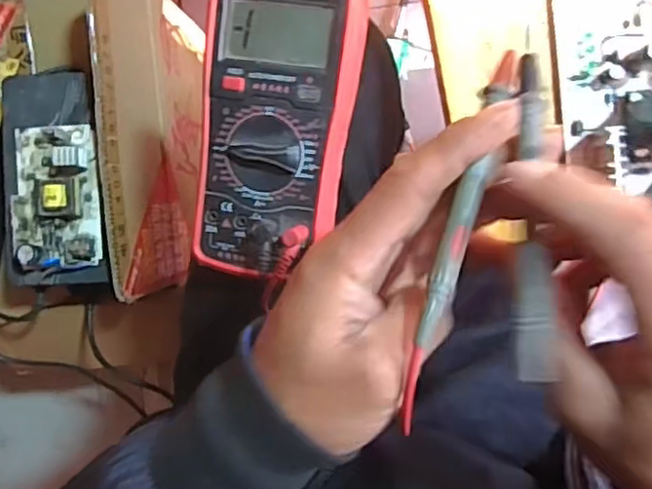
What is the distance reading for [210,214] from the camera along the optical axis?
0.393 m

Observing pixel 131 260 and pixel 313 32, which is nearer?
pixel 313 32

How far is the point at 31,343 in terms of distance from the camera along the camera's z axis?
0.702m

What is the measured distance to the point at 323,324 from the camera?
9.62 inches

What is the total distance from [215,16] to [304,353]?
0.727ft

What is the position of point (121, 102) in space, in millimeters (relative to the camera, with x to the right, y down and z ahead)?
(-181, -125, 557)

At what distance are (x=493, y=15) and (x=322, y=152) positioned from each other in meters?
0.122

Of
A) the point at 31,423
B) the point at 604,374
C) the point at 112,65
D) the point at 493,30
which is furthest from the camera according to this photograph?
the point at 31,423

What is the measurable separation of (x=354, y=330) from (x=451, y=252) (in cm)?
4.7

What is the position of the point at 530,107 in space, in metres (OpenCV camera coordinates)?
(0.079, -0.053, 0.251)

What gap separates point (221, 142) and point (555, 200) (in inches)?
8.58

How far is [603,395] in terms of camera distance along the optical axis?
23.7cm

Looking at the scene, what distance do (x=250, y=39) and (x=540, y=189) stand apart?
214mm

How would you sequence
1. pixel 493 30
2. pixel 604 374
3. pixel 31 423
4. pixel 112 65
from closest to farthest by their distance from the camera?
pixel 604 374 → pixel 493 30 → pixel 112 65 → pixel 31 423

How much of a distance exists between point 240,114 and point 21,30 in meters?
0.379

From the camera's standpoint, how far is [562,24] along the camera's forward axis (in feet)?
1.155

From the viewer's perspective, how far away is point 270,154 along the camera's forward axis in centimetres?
37.2

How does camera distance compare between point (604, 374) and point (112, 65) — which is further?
point (112, 65)

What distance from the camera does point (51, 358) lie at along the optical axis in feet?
2.359

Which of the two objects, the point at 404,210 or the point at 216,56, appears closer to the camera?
the point at 404,210

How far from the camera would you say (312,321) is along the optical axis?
9.64 inches

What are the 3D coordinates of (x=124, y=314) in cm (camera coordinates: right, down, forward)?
(-21.6, 7.5, 67.6)

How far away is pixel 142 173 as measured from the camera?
598mm
